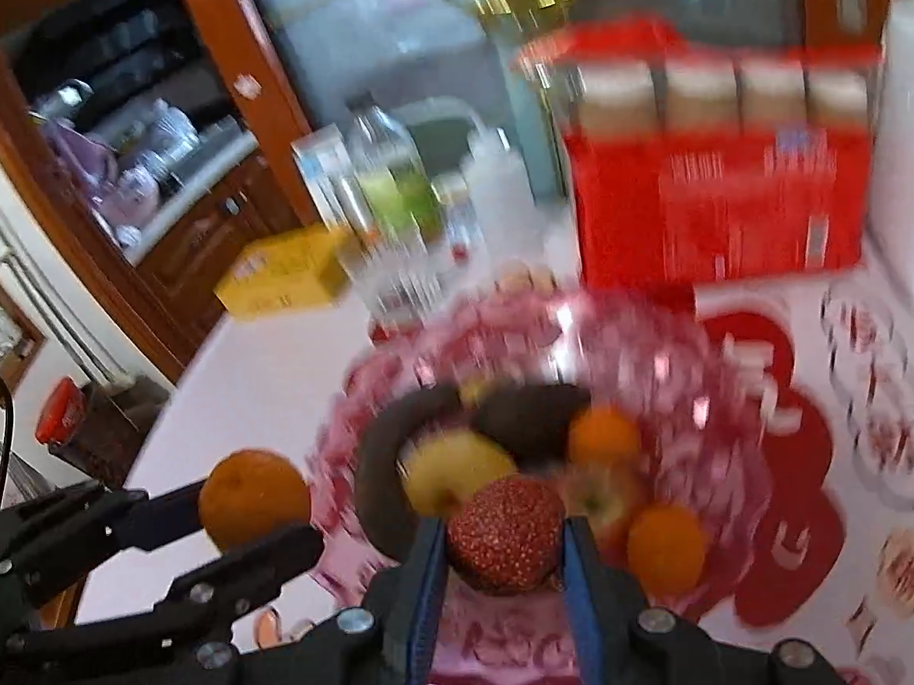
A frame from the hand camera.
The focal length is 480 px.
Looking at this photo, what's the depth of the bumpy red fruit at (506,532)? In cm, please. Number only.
10.8
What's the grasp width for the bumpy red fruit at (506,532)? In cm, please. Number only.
2.8
